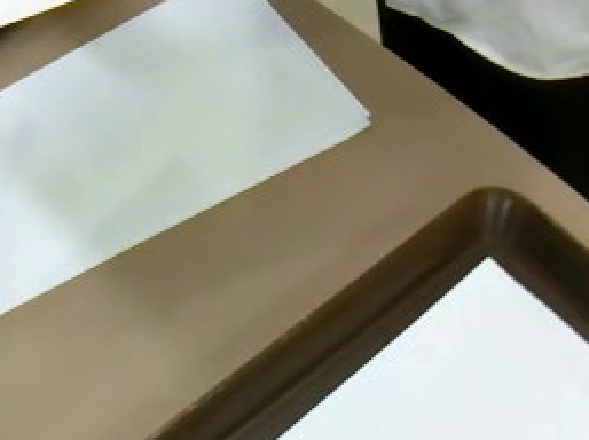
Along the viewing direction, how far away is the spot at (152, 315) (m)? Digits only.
0.523
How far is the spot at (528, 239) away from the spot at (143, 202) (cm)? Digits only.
26.2
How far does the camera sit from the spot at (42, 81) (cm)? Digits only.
66.5
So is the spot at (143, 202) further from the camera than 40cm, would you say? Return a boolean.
True
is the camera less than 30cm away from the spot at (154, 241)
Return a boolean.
False
